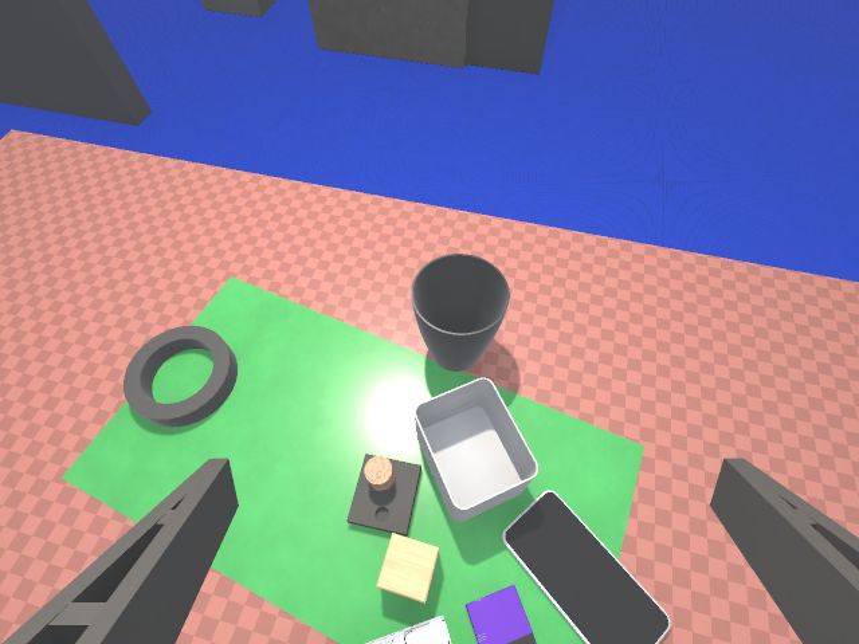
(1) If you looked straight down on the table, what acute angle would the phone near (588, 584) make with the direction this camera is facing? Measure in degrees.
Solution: 38
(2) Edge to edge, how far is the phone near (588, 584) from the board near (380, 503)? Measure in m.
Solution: 0.085
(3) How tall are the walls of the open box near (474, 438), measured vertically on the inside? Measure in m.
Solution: 0.071
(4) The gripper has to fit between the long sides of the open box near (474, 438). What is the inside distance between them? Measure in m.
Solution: 0.075
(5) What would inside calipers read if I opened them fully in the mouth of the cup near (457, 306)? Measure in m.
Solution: 0.088
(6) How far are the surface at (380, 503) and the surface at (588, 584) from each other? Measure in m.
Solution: 0.194
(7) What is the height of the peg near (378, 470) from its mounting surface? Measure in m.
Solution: 0.030
